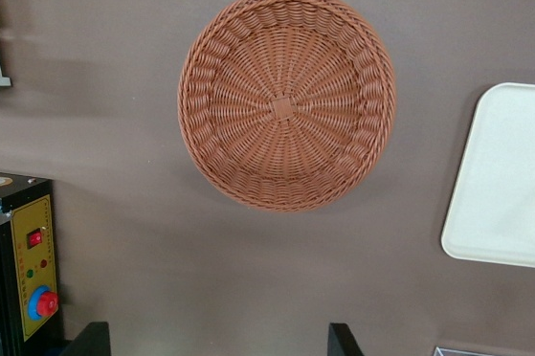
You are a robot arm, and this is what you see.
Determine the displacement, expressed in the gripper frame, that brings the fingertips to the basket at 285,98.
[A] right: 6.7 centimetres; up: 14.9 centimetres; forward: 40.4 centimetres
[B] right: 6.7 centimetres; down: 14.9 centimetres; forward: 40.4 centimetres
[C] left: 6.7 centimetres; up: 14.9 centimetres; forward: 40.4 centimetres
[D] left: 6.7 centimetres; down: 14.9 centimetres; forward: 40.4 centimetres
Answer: A
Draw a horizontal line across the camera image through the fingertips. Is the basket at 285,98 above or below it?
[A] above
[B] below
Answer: A
